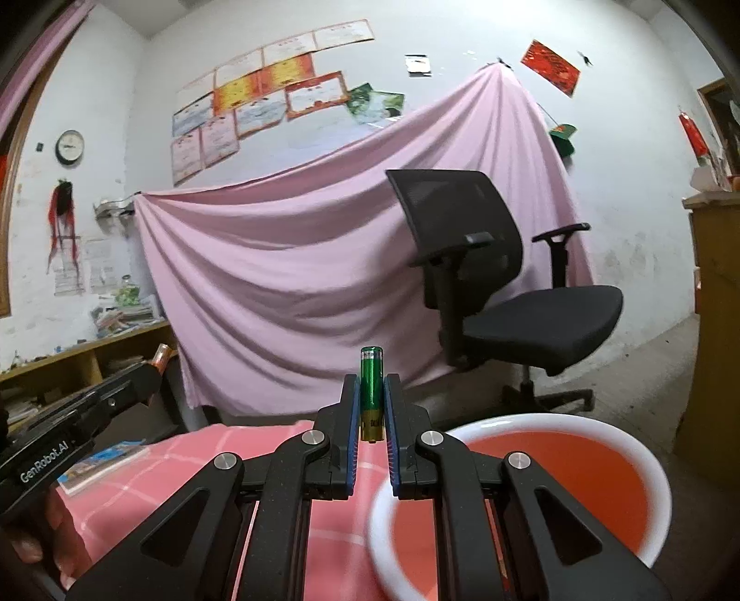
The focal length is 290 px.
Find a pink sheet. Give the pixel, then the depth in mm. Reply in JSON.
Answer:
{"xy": [287, 277], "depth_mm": 1017}

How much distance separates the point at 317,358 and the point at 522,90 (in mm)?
1469

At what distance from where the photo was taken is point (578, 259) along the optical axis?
34.93 inches

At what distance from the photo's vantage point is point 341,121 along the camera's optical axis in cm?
99.6

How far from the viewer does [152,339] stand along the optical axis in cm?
99.0

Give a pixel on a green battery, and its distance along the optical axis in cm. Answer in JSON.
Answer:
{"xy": [372, 393], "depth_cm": 11.5}

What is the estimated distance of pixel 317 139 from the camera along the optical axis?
39.92 inches

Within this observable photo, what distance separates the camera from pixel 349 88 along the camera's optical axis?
968 millimetres

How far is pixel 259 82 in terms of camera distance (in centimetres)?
98.4

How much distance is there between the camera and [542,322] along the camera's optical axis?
522 mm

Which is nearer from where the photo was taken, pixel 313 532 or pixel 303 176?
pixel 313 532

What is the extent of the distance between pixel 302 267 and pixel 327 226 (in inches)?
7.04

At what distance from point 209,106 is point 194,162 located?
332 mm

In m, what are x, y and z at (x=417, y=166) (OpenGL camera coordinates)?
(0.192, 0.537, -0.967)

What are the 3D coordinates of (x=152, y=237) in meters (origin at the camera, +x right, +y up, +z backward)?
(-0.993, 0.328, -1.008)

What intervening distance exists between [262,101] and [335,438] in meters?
1.450

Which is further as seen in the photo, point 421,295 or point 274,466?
point 421,295

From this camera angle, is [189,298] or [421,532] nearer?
[421,532]

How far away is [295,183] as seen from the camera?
3.269ft
